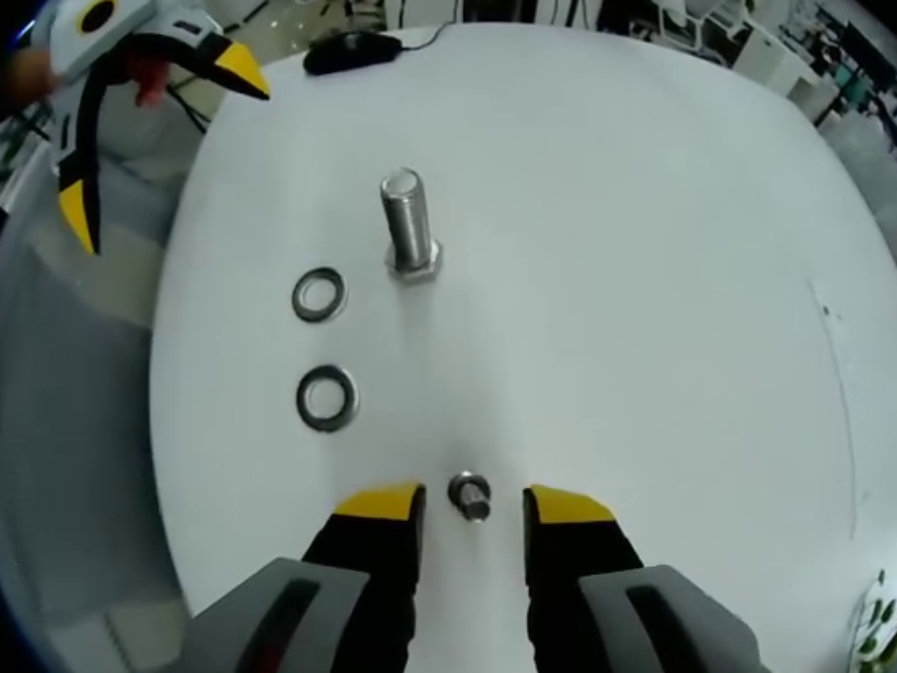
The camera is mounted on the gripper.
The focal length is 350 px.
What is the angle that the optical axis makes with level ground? 71°
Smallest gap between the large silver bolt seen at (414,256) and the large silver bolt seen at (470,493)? 4 inches
